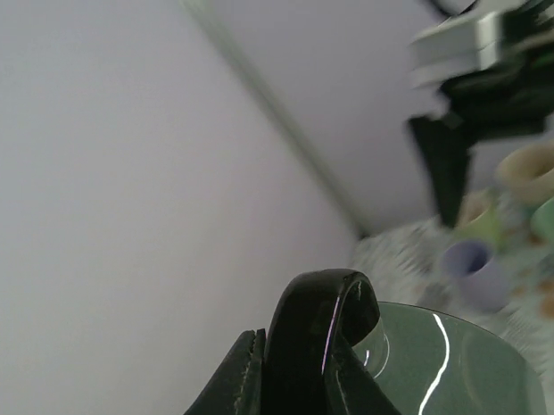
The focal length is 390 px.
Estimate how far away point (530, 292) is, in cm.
59.3
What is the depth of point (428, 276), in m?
0.74
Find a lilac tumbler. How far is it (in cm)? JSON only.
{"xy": [484, 296], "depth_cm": 58.4}
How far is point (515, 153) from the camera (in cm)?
63.7
